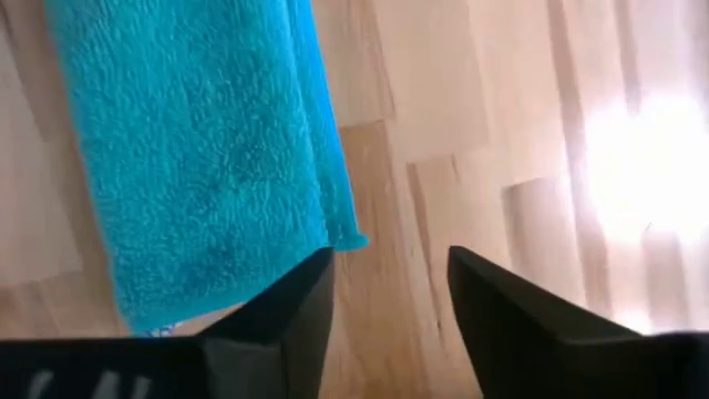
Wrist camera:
If I drew a straight line from the surface at (41, 87) to the surface at (472, 140), how long would it be, in m?
Answer:
Estimated: 0.171 metres.
Looking at this photo, what's the depth of the surface at (170, 121), in m?
Answer:
Close to 0.126 metres.
Give me the range from the camera to the surface at (41, 87). In m, please.
Answer:
About 0.122 metres.
